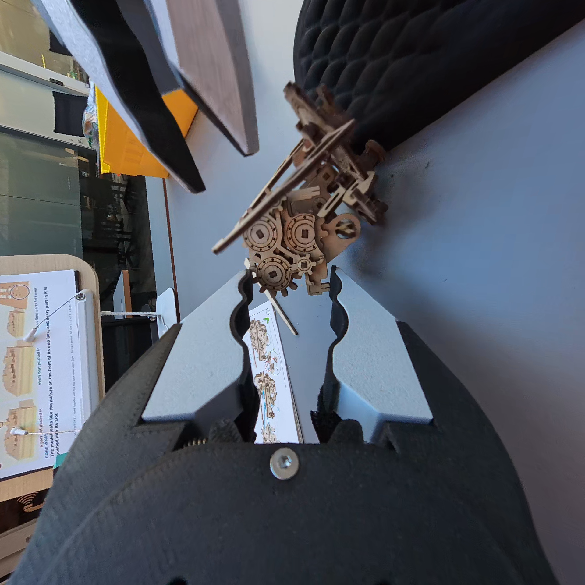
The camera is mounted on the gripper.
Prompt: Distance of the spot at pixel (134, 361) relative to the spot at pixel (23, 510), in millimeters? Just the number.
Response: 3839

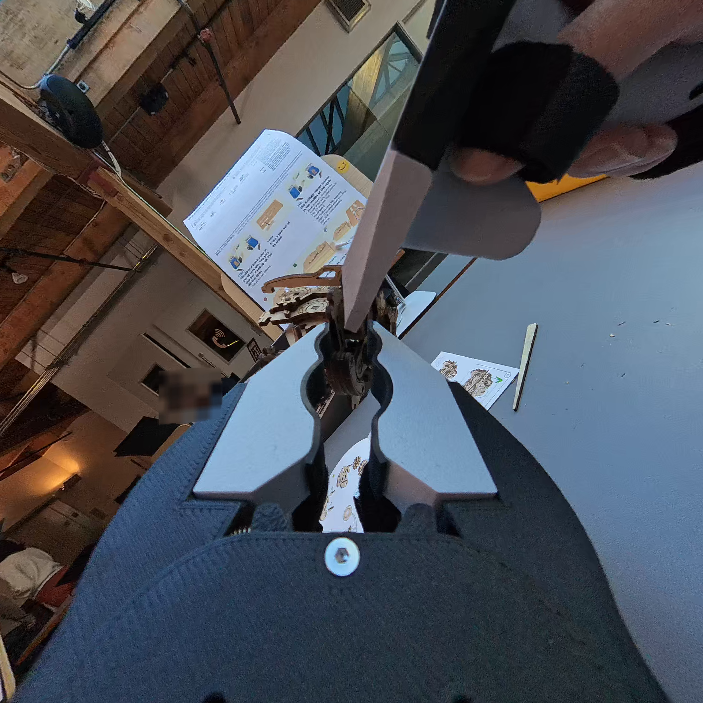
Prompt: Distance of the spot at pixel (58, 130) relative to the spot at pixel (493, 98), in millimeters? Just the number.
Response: 3362

